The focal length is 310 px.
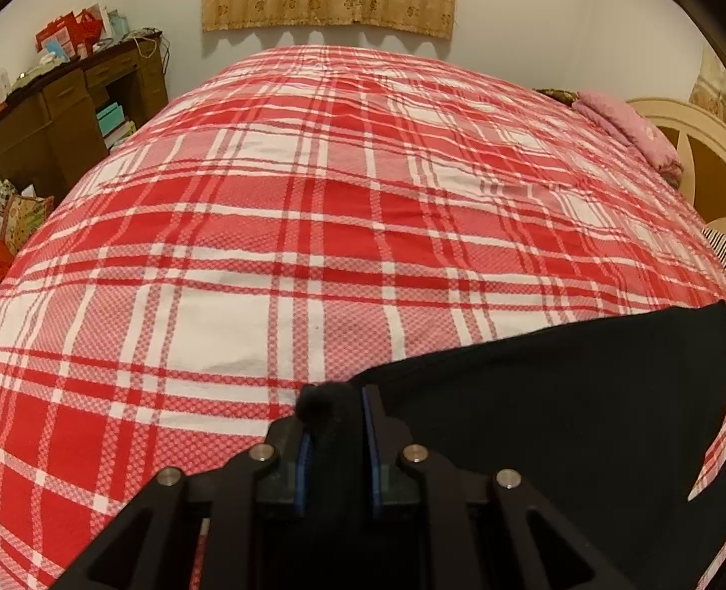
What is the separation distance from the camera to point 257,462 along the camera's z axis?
0.067m

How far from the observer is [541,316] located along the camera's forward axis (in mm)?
164

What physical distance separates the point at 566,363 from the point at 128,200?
29.2cm

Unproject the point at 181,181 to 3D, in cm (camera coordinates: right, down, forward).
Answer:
(-12.0, -7.9, 17.1)

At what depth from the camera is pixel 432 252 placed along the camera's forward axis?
17.6 centimetres

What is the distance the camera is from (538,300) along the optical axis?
0.172 metres

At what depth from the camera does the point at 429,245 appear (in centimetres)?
17.9

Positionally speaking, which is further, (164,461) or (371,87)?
(371,87)

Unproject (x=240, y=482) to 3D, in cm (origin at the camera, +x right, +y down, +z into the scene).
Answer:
(-2.9, 4.5, 5.9)

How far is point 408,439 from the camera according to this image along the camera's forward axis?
0.273 feet

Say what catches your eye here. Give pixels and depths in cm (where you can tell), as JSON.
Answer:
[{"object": "folded pink quilt", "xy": [635, 131]}, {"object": "black pants", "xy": [574, 402], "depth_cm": 12.6}, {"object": "brown desk", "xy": [74, 110]}, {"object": "beige curtain", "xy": [329, 1]}, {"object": "headboard", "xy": [700, 166]}]

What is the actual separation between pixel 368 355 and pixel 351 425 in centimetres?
3.6

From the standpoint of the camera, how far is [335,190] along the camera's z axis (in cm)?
19.3

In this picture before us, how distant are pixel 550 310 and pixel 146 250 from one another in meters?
0.238

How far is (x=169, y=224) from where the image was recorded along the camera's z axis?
0.145 metres

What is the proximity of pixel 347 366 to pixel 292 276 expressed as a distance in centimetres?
5.0

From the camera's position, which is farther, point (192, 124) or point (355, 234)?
point (192, 124)

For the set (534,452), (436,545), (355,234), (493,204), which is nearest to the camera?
(436,545)
